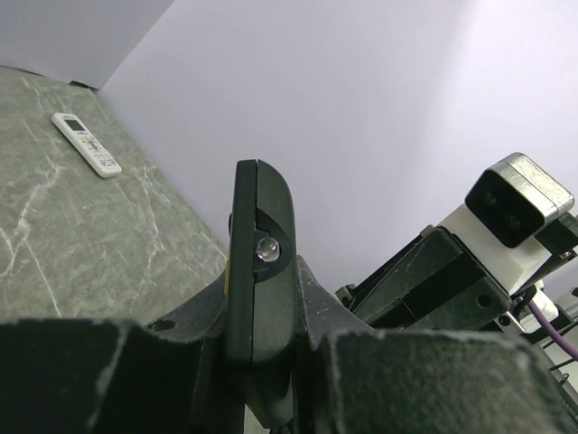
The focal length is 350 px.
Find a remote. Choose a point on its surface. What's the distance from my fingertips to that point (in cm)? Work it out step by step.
Where the fingertips would meet: pixel (273, 261), depth ~ 14.9 cm
Remote: pixel (69, 124), depth ~ 59.0 cm
Forward = object depth - fingertip depth = 59.0 - 14.9 = 44.1 cm
Right of the fingertips ~ -36.3 cm
Down from the fingertips ~ -17.8 cm
Total distance = sqrt(forward**2 + right**2 + down**2) = sqrt(44.1**2 + (-36.3)**2 + (-17.8)**2) = 59.8 cm
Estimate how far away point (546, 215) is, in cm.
17.9
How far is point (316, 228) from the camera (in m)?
0.790
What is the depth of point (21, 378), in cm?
3.1
